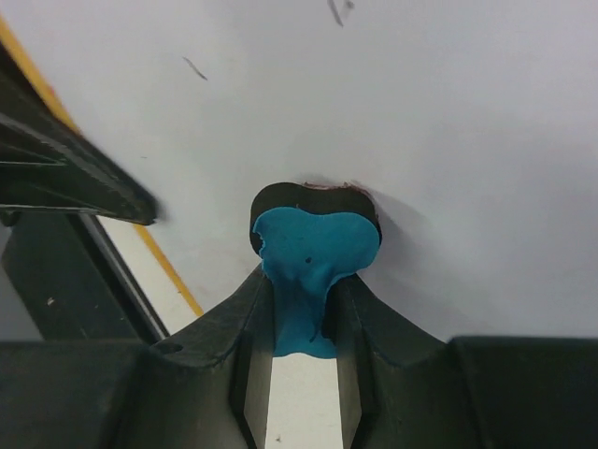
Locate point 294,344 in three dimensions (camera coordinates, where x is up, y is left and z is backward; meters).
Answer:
(-0.041, 0.001, -0.137)

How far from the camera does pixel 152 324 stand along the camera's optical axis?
0.321 m

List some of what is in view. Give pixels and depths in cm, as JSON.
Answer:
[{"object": "blue eraser", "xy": [317, 245], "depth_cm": 11.7}]

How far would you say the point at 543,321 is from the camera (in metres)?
0.172

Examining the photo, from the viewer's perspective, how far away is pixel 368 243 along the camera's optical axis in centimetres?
11.7

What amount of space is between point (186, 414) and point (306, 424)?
0.227 meters

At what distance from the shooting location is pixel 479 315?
180 mm

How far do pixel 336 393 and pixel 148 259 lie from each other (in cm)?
17.0

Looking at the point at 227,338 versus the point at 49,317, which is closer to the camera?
the point at 227,338

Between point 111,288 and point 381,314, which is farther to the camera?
point 111,288

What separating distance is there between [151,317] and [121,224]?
76 millimetres

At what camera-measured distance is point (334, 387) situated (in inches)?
9.38

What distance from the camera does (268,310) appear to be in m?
0.118

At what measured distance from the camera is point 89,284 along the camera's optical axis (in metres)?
0.352

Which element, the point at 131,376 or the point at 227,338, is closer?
the point at 131,376

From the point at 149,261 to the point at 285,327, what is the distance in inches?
8.16

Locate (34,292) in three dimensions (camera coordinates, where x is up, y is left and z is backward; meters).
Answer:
(-0.067, 0.260, -0.403)

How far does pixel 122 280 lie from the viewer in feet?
1.093
